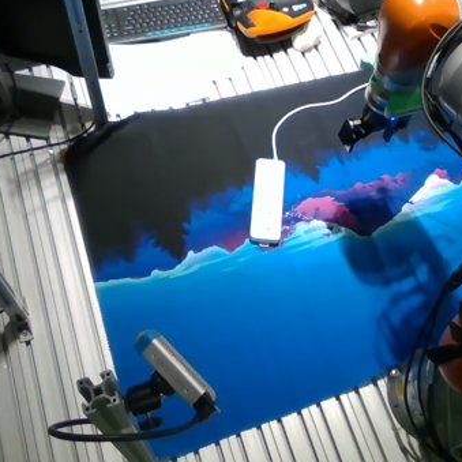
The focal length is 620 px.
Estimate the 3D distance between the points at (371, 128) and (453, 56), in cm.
37.7
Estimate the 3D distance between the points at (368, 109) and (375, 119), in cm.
2.3
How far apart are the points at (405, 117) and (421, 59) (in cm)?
27.0
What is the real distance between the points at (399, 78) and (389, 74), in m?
0.021
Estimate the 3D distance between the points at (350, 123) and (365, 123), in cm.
3.1
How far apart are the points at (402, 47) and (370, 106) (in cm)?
22.0
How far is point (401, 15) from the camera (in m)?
0.964
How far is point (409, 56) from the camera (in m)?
1.009
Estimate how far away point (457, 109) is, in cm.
87.9
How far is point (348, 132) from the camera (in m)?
1.252
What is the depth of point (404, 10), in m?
0.958
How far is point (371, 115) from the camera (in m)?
1.212
